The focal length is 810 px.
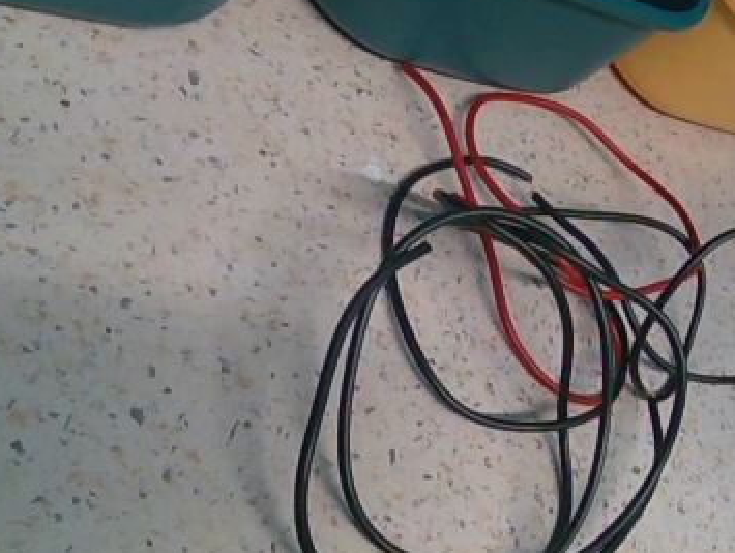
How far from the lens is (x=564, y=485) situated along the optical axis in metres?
0.253

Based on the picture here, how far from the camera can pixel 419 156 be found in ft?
0.928

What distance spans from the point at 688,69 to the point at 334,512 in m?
0.258

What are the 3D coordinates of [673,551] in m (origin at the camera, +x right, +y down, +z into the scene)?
(0.106, 0.095, 0.272)

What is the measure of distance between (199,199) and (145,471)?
0.255 feet

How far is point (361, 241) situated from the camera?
0.252 metres

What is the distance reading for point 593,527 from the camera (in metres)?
0.256

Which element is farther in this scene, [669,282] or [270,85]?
[669,282]

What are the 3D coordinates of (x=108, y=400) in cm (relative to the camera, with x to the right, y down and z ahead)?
(-6.1, 2.9, 18.7)

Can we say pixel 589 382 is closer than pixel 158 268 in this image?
No

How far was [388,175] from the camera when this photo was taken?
0.270m

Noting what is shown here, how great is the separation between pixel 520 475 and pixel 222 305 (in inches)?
4.21

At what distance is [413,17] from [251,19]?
0.171 feet

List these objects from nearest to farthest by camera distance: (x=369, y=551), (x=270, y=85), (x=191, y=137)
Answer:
(x=369, y=551)
(x=191, y=137)
(x=270, y=85)

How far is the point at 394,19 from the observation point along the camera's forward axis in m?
0.267

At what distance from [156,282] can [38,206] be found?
1.32 inches

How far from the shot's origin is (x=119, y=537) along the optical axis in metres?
0.175

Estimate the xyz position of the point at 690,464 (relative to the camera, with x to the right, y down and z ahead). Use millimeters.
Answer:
(121, 71, 296)

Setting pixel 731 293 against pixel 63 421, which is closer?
pixel 63 421

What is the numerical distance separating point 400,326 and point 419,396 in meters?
0.022

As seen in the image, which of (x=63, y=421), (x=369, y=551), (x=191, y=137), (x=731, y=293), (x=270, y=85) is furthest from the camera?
(x=731, y=293)

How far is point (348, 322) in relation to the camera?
0.212m

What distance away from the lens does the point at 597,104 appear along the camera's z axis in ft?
1.190
